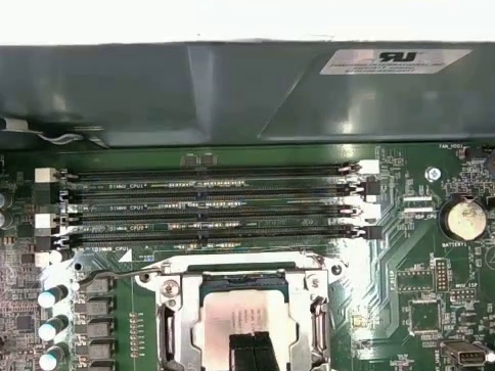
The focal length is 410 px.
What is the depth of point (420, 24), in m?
0.054
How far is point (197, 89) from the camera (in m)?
0.117
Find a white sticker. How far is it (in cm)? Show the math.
Location: (348, 61)
Endpoints: (328, 61), (454, 61)
Apparent size = 454 - 328 = 126 px
Physical size ~ 3.1 cm
Distance = focal length * physical size / apparent size = 410 * 3.1 / 126 = 10.1 cm
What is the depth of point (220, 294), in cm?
19.1
